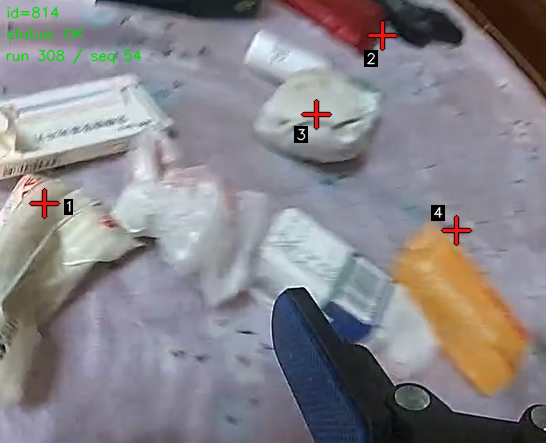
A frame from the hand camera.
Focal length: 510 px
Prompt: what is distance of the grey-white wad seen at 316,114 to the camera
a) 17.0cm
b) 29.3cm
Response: b

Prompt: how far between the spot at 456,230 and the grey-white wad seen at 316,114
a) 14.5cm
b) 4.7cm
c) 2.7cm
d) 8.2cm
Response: a

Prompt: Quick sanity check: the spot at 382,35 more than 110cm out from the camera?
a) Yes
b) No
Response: b

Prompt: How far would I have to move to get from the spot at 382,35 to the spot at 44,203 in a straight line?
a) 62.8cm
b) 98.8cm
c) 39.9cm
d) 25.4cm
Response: c

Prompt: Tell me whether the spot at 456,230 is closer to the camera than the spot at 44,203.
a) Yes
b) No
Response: b

